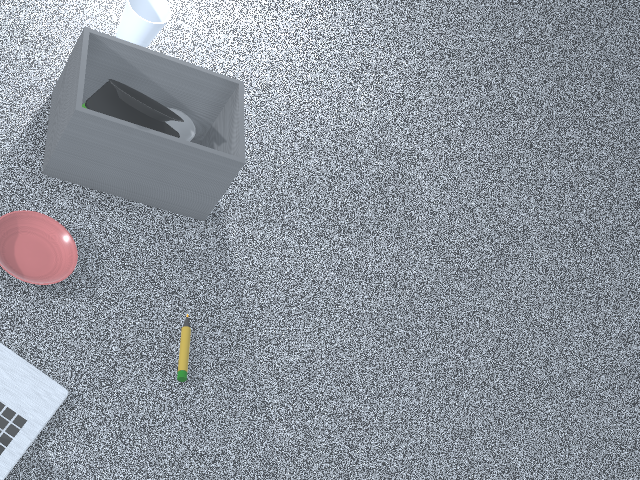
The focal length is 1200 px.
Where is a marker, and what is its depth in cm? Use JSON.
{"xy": [184, 351], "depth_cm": 194.3}
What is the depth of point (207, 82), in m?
2.152
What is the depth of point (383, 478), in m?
2.009
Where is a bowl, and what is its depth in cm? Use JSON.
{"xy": [36, 248], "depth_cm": 193.5}
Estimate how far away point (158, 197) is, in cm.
209.9
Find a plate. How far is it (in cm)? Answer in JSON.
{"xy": [145, 99], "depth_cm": 212.1}
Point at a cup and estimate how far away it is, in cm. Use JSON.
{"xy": [143, 21], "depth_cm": 225.2}
